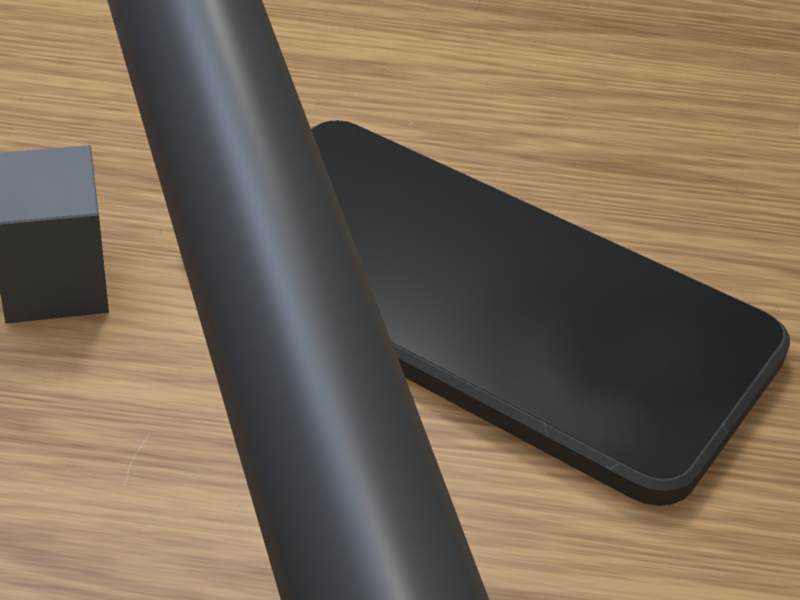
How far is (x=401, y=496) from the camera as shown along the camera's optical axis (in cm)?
15.5

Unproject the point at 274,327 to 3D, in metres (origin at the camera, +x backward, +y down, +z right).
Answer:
(-0.168, 0.003, -0.015)

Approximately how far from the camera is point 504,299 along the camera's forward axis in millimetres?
345

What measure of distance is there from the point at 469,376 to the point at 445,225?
2.11 inches

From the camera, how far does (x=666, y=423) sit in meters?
0.318

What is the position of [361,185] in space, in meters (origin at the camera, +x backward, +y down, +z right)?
(-0.374, -0.030, -0.010)

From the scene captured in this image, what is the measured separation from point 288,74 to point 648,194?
209 millimetres

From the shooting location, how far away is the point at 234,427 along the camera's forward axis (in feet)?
0.556

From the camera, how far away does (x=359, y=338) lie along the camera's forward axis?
169 mm

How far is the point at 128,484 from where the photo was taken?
0.306 meters

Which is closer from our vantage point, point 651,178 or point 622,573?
point 622,573

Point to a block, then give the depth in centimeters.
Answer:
(50, 235), 32.5 centimeters

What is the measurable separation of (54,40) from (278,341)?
291 mm

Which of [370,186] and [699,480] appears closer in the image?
[699,480]

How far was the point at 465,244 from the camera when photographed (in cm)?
35.9

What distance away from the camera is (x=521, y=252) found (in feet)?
1.175

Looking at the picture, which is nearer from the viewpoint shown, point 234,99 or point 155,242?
point 234,99

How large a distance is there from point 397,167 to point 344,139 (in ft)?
0.060
